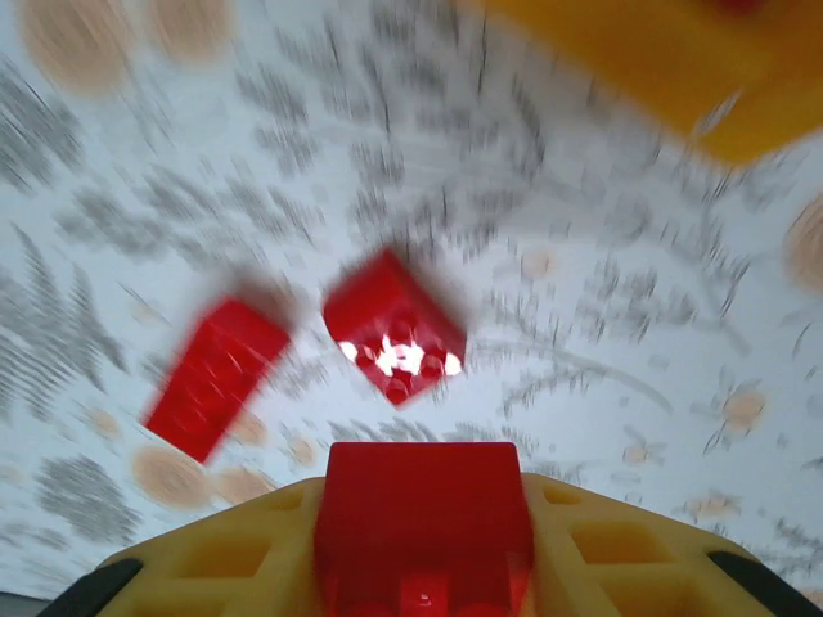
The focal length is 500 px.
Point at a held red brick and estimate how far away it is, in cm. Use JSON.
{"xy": [425, 516], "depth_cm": 7.6}
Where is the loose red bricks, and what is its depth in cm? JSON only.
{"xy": [392, 328], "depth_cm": 16.9}
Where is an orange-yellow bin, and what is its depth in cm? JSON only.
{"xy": [642, 64], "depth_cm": 11.4}
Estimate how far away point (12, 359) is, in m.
0.231
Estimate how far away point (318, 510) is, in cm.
7.6
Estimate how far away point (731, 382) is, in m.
0.178
